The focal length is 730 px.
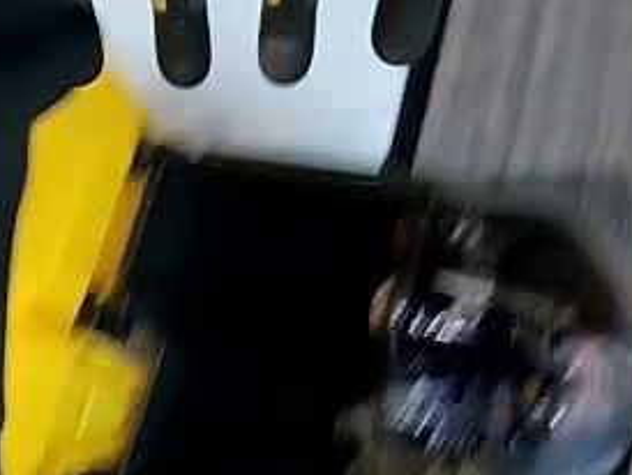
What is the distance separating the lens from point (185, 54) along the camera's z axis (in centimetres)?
18.3

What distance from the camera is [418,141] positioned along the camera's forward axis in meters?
0.817

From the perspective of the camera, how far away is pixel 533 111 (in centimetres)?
76.6

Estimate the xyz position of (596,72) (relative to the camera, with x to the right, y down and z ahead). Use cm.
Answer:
(25.3, -15.5, 74.7)

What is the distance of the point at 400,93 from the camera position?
0.778 meters

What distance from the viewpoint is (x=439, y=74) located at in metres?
0.826

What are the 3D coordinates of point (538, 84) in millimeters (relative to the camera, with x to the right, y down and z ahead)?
(210, -151, 772)

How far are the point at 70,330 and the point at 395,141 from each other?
45.9cm

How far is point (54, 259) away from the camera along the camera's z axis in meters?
0.412

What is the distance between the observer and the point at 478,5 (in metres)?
0.824

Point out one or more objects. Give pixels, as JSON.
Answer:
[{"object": "yellow lid", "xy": [61, 323]}]

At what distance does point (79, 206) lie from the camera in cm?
42.3
